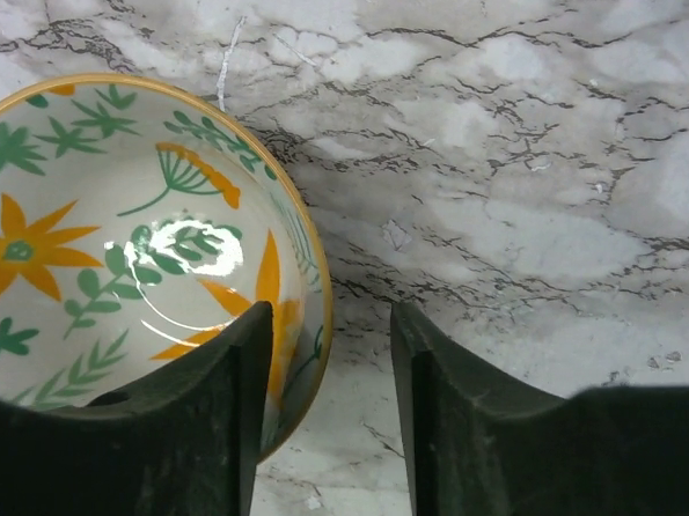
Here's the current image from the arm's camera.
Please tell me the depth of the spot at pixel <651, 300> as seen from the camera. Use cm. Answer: 16.1
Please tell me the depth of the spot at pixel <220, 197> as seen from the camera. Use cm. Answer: 16.2
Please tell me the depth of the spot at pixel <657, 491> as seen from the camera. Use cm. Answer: 3.0
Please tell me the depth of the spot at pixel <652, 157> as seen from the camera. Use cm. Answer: 15.1
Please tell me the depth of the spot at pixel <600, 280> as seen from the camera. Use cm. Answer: 16.2
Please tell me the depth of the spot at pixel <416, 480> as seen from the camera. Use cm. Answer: 10.4
